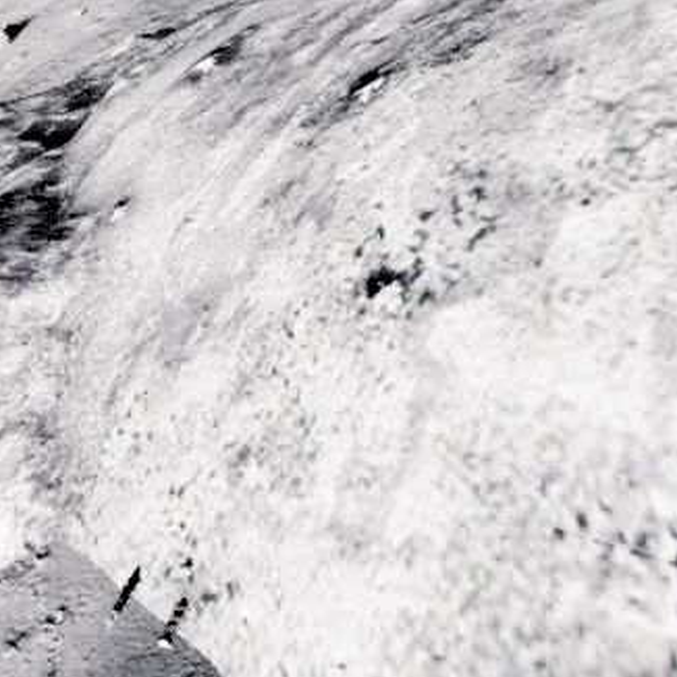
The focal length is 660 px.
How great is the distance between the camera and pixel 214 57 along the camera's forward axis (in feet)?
16.2

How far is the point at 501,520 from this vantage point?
191 centimetres

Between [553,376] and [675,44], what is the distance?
1.21 m

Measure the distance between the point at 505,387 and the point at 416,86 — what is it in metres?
1.55

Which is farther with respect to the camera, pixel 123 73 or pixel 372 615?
pixel 123 73

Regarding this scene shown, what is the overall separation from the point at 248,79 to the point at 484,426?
337 cm

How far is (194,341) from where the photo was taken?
3069mm

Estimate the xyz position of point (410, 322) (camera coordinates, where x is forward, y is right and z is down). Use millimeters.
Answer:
(2270, 233, -68)

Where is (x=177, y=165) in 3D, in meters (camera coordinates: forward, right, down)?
(4.15, -1.06, -1.14)

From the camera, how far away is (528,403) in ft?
6.32

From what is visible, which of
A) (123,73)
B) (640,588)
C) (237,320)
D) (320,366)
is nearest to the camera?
(640,588)

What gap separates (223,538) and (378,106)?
6.34 ft

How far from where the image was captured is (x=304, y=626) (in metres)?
2.17

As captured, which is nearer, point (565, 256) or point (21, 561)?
point (565, 256)

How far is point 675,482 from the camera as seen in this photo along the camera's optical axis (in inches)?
66.1

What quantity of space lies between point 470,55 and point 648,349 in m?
1.59

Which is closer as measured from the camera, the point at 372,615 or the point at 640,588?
the point at 640,588

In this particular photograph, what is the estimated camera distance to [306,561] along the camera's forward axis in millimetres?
2237

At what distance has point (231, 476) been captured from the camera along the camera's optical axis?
8.43 ft

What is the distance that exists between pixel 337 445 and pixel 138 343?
4.96ft

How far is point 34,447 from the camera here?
3425 mm

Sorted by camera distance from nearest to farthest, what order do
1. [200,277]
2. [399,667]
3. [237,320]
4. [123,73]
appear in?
[399,667], [237,320], [200,277], [123,73]

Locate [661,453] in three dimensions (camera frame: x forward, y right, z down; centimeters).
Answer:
(170, 76, 25)
